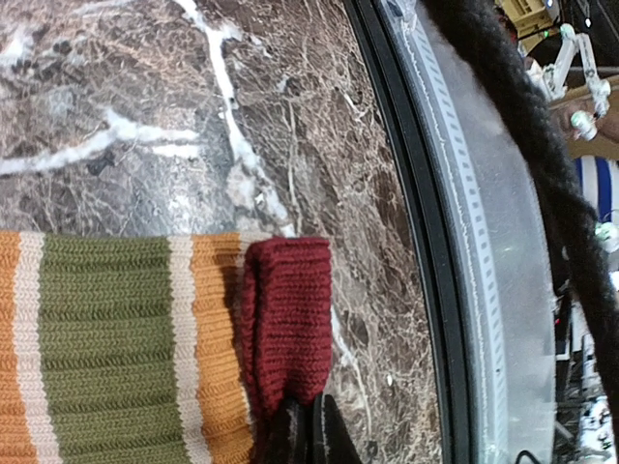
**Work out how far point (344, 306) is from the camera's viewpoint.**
12.5 centimeters

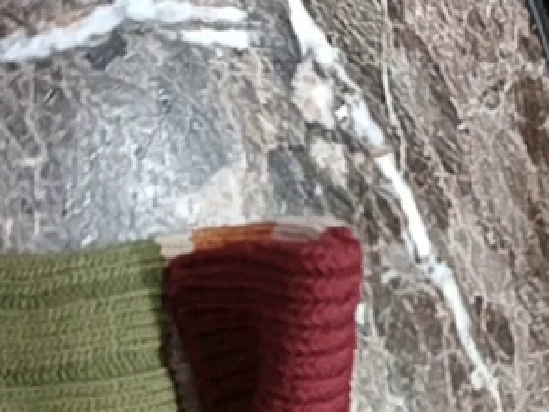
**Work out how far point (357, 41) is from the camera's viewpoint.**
14.1 centimeters

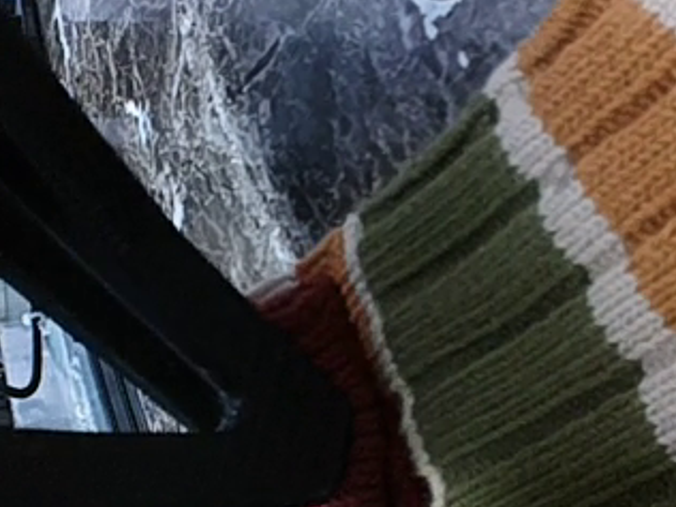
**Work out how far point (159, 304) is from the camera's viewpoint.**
8.8 centimeters

